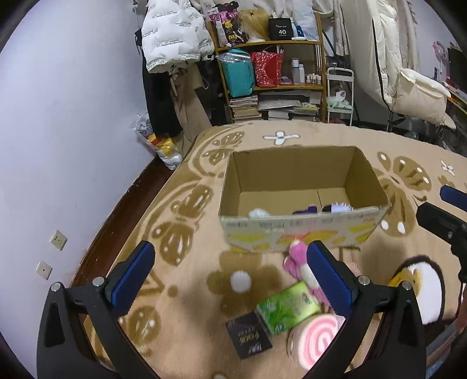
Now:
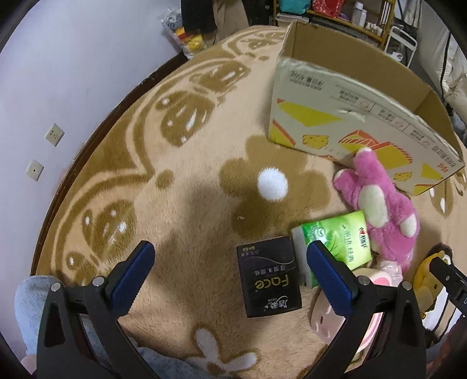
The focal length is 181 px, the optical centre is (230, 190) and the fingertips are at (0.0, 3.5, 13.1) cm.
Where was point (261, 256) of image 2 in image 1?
[239, 325]
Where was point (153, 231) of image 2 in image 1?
[173, 323]
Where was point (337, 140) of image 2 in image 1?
[275, 243]
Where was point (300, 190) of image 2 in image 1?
[259, 280]
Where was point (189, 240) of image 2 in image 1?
[197, 326]
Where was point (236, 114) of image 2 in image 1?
[209, 237]
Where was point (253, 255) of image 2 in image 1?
[235, 326]
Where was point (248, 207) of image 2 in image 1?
[228, 299]
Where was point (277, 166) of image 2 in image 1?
[241, 269]
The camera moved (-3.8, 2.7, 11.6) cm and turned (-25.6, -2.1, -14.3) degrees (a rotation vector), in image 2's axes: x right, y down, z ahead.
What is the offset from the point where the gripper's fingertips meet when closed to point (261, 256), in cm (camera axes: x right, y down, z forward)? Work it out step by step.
Match in image 1: (239, 325)
Lens distortion: too large to triangulate
Depth by eye ≈ 13.7 cm
Right of the camera ≈ 2.4 cm
Down from the camera ≈ 5.4 cm
From the fingertips = (right, down, depth) − fingertips = (2.4, 5.4, 13.7) − (0.0, 3.5, 13.1) = (2.4, 1.9, 0.6) cm
Is that point where the fingertips would close? no
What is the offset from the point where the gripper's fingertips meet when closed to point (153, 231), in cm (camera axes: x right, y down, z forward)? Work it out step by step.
Match in image 1: (173, 323)
Lens distortion: too large to triangulate
Depth by eye ≈ 17.0 cm
Right of the camera ≈ -8.0 cm
Down from the camera ≈ 4.3 cm
From the fingertips = (right, down, depth) − fingertips = (-8.0, 4.3, 17.0) − (0.0, 3.5, 13.1) = (-8.0, 0.8, 3.9) cm
Is that point where the fingertips would close? no
